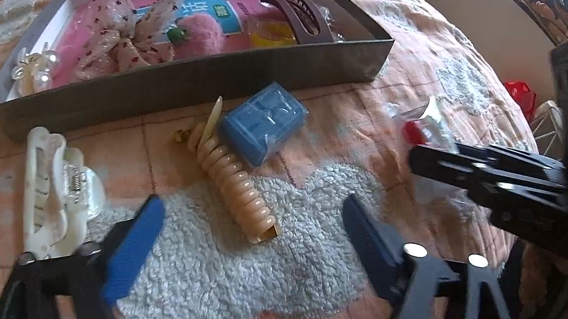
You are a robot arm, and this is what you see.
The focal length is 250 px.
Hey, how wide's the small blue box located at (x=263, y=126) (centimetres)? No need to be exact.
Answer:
3 cm
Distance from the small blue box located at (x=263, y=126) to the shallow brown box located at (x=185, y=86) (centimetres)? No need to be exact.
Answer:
5 cm
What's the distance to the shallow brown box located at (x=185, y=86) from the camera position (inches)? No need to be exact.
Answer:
5 in
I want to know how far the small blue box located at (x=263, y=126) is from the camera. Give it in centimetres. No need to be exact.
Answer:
13 cm
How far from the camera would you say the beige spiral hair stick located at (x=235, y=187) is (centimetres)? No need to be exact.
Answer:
12 cm
